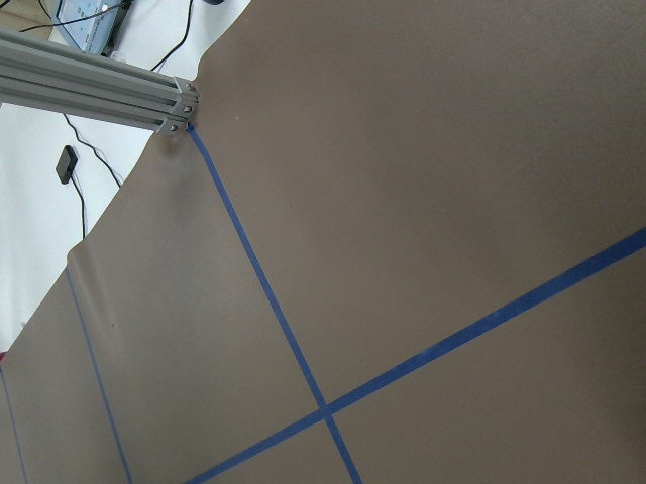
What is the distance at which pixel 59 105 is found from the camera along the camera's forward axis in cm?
45.8

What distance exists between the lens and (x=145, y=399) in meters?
0.636

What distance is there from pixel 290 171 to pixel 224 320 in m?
0.190

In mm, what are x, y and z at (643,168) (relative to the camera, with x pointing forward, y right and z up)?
(283, 196, 44)

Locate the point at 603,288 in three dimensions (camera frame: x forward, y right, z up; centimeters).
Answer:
(29.7, 17.9, -3.1)

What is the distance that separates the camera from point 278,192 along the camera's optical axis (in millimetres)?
474

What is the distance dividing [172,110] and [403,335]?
36.6cm

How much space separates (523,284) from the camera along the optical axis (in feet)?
1.075

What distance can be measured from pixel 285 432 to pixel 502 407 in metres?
0.229

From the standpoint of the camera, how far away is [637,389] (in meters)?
0.287

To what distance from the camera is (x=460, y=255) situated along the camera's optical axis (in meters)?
0.356

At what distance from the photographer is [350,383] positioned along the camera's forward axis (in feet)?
1.387

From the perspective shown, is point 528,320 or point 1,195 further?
point 1,195

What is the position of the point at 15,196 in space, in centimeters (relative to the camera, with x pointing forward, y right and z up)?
(119.7, -79.3, 11.4)

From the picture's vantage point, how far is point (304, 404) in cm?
45.8

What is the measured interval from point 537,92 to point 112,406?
2.263 ft

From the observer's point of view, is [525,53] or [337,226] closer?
[525,53]

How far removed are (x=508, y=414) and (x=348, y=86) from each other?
0.979ft

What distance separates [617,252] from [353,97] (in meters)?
0.241

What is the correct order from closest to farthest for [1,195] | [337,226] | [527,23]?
[527,23] → [337,226] → [1,195]

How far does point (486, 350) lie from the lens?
0.345 metres

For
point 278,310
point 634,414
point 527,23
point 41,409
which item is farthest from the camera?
point 41,409

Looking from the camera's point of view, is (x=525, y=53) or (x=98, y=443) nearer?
(x=525, y=53)
